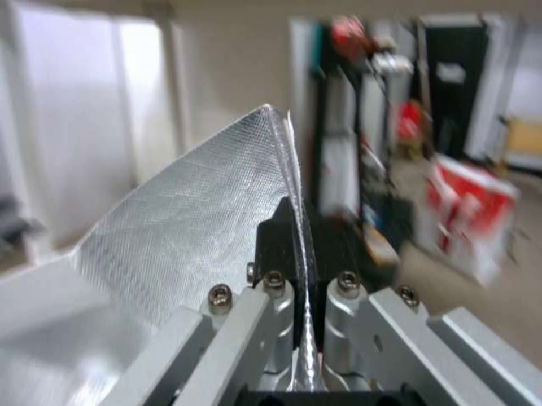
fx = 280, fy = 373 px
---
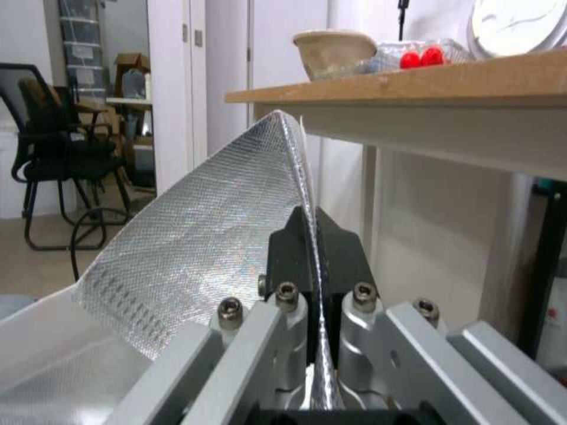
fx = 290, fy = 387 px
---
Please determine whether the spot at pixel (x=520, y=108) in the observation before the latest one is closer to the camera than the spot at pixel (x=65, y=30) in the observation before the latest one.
No
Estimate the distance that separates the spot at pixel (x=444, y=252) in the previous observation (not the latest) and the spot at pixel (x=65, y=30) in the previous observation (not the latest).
About 1705 millimetres
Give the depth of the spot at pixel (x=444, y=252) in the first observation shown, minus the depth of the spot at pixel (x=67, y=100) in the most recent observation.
-875 millimetres
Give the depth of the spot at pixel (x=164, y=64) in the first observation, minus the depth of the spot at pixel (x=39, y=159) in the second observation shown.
-476 millimetres
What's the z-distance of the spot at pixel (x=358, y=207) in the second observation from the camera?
About 1343 millimetres
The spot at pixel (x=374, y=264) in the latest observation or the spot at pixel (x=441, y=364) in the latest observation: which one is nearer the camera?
The spot at pixel (x=441, y=364) in the latest observation
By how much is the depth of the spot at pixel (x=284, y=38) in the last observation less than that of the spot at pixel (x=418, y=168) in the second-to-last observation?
847 millimetres
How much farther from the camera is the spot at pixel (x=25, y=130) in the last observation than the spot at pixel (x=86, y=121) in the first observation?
212 millimetres
